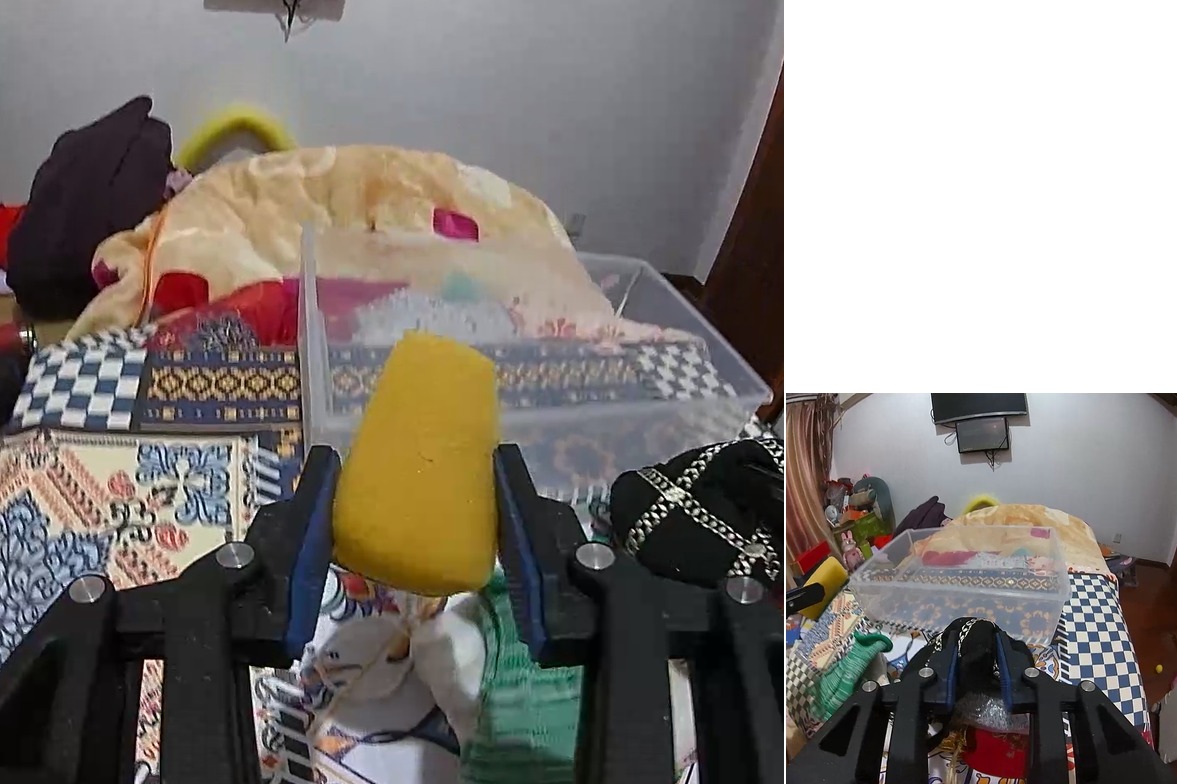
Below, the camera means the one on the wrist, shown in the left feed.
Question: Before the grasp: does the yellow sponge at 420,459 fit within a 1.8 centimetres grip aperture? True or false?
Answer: False.

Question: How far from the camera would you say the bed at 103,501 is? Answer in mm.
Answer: Around 201 millimetres.

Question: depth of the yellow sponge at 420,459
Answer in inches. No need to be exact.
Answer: The depth is 4 inches.

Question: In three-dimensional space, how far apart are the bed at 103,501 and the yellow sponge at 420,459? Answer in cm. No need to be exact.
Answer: About 19 centimetres apart.

